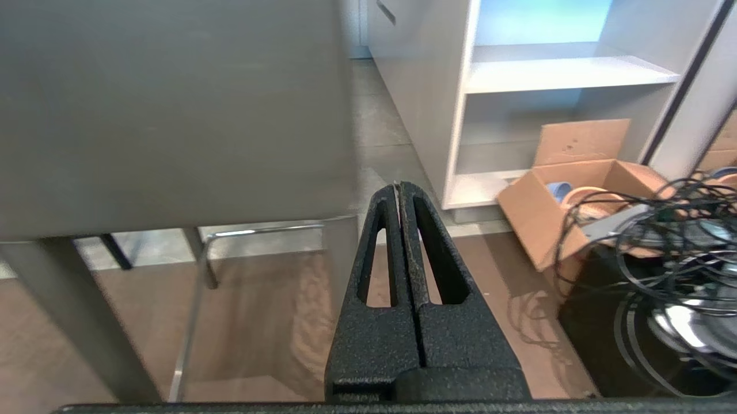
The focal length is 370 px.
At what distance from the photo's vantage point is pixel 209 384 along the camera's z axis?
0.78 meters

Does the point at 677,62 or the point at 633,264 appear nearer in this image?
the point at 633,264

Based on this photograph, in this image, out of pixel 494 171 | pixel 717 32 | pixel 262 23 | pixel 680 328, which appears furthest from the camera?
pixel 494 171

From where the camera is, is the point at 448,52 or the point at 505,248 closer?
the point at 448,52

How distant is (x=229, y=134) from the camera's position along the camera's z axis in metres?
0.31

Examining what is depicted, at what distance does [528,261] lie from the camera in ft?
3.38

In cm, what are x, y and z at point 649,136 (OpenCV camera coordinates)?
(74.9, -19.5, 98.7)

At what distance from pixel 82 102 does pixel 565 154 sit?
1.03 m

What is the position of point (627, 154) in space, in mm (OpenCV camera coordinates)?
(741, -156, 1063)

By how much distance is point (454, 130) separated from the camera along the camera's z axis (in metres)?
0.91

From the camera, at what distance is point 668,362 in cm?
56.1

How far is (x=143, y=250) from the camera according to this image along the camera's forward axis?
108.3 centimetres

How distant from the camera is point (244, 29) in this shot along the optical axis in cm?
26.2

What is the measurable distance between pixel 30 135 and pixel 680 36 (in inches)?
48.25

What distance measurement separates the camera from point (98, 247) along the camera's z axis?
1.09 metres

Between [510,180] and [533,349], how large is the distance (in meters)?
0.51

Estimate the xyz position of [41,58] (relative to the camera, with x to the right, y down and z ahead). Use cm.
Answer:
(-23.2, -10.6, 25.7)

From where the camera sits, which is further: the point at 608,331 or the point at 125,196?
the point at 608,331

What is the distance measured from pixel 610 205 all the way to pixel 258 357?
3.127 ft

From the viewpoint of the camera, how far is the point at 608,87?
111.0 centimetres

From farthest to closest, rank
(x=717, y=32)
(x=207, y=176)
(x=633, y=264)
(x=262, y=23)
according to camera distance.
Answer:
(x=717, y=32) → (x=633, y=264) → (x=207, y=176) → (x=262, y=23)

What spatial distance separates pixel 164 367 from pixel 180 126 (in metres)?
0.72

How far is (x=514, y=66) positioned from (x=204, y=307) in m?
1.01
